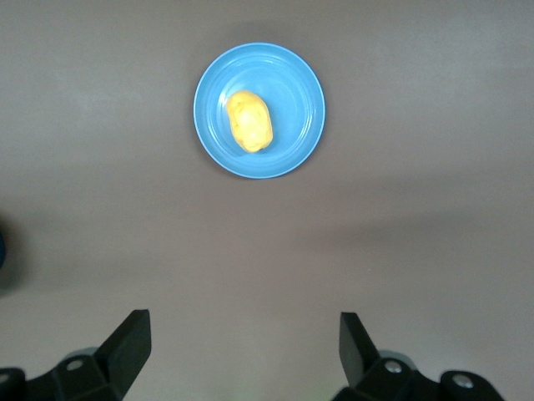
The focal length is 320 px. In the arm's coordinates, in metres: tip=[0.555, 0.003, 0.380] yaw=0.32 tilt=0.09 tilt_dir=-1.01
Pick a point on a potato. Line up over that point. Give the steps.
Potato: at (249, 122)
Where the gripper would land: (255, 191)
Error right in the picture ≈ -0.006 m
Error up in the picture ≈ 0.109 m
Picture right, in the arm's axes = (cos(yaw), sin(yaw)) = (cos(0.32), sin(0.32)) = (0.949, 0.315)
Picture up, in the arm's axes = (-sin(yaw), cos(yaw)) = (-0.315, 0.949)
Move = error right * picture right + error up * picture up = -0.006 * (0.949, 0.315) + 0.109 * (-0.315, 0.949) = (-0.040, 0.102) m
Target = tip + move = (0.555, 0.003) + (-0.040, 0.102) = (0.515, 0.105) m
Distance to move = sqrt((-0.040)^2 + 0.102^2) = 0.110 m
Lined up already (within 0.02 m)? 0.110 >= 0.02, so no
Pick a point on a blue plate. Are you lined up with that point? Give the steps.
Blue plate: at (295, 92)
Where the gripper would land: (255, 191)
Error right in the picture ≈ 0.065 m
Error up in the picture ≈ 0.157 m
Picture right, in the arm's axes = (cos(yaw), sin(yaw)) = (cos(0.32), sin(0.32)) = (0.949, 0.315)
Picture up, in the arm's axes = (-sin(yaw), cos(yaw)) = (-0.315, 0.949)
Move = error right * picture right + error up * picture up = 0.065 * (0.949, 0.315) + 0.157 * (-0.315, 0.949) = (0.012, 0.169) m
Target = tip + move = (0.555, 0.003) + (0.012, 0.169) = (0.567, 0.172) m
Distance to move = sqrt(0.012^2 + 0.169^2) = 0.169 m
Lined up (within 0.02 m)? 0.169 >= 0.02, so no
